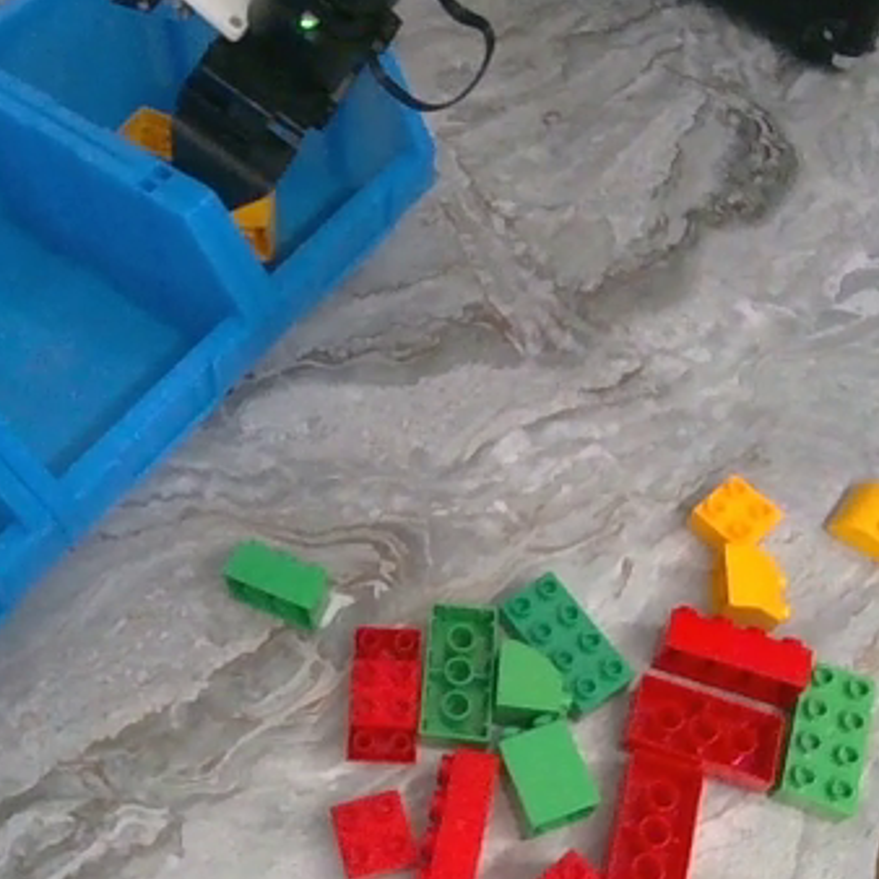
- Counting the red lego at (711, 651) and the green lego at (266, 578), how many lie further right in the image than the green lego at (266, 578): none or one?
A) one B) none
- A
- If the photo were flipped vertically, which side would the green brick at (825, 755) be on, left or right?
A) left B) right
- B
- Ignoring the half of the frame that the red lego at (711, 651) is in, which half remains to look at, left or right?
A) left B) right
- A
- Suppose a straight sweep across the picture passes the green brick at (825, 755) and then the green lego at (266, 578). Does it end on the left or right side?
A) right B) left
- B
